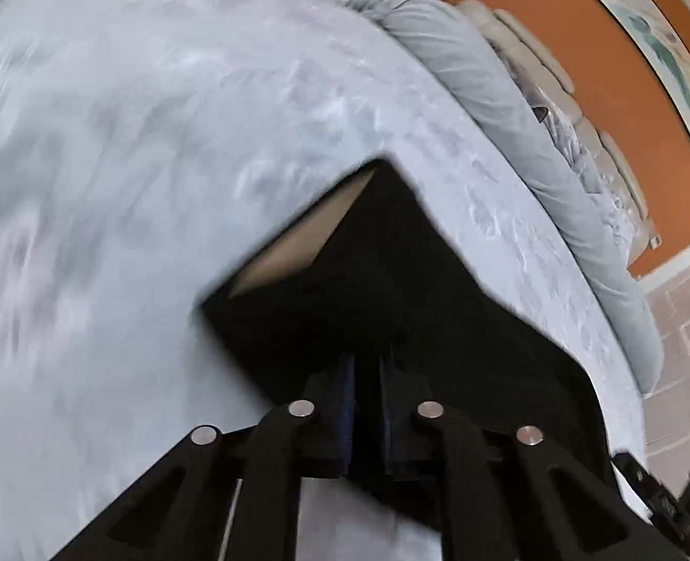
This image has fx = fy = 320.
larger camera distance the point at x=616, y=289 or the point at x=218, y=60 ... The point at x=616, y=289.
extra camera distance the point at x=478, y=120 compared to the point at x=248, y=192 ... 0.570 metres.
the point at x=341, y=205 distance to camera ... 0.185 metres.
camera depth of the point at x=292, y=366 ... 0.136 metres.
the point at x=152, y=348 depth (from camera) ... 0.114 metres.
